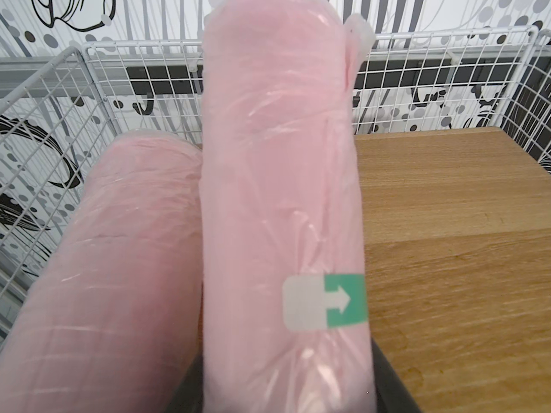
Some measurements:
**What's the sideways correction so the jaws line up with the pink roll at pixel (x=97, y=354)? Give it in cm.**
Best guess: 5.2 cm to the left.

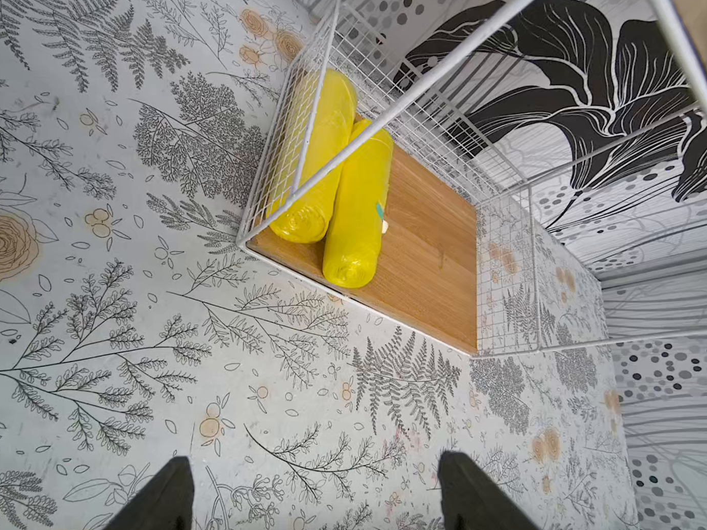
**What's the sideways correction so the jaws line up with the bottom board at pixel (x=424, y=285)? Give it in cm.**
Best guess: 11.8 cm to the right.

